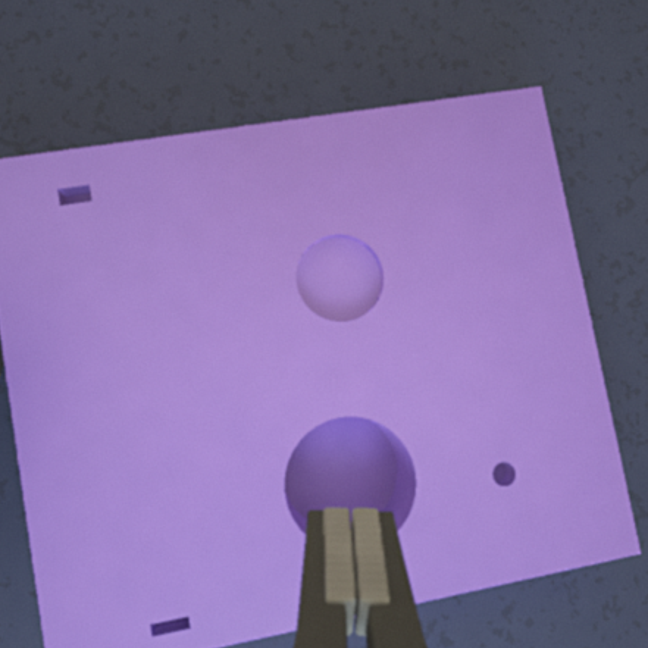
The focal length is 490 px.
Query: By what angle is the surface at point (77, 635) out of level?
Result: 0°.
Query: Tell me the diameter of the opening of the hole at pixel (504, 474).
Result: 0.01 metres.
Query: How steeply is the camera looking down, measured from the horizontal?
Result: 81°.
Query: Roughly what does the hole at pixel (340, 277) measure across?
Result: 0.03 metres.
